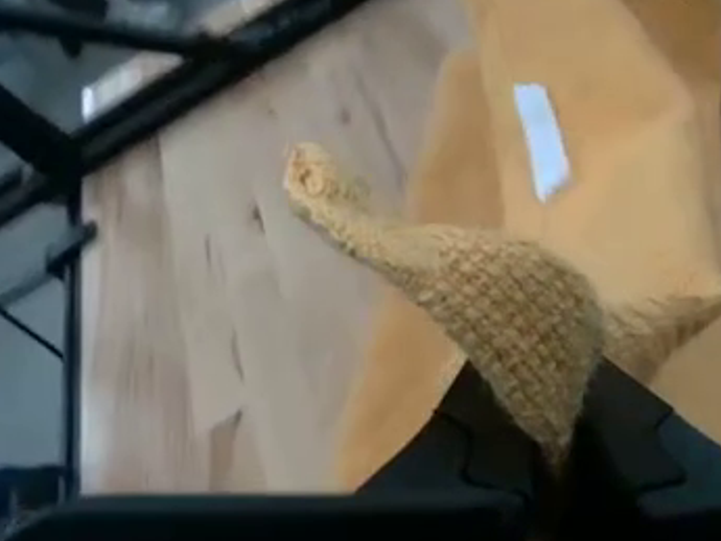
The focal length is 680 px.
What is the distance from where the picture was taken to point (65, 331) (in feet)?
2.137

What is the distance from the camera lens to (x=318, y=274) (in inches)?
20.84

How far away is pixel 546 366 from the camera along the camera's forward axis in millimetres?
82

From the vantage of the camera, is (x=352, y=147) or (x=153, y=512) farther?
(x=352, y=147)

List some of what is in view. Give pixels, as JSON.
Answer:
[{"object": "cloth", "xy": [540, 138]}]

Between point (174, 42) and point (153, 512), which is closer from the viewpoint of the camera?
point (153, 512)

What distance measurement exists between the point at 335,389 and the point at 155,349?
18.3 centimetres

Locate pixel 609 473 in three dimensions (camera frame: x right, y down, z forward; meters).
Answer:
(0.025, 0.020, 0.065)

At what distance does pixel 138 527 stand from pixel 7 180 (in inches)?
34.24

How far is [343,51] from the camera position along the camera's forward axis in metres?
0.681

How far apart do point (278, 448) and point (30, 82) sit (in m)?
3.056

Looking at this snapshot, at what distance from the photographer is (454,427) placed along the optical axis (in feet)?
0.227

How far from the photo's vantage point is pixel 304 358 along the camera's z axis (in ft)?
1.617

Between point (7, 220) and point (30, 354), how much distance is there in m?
1.275

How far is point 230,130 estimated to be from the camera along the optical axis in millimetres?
698

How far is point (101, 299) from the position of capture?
648mm

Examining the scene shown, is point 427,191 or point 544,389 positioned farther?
point 427,191

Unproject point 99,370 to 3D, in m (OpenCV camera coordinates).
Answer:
(-0.208, 0.081, 0.594)
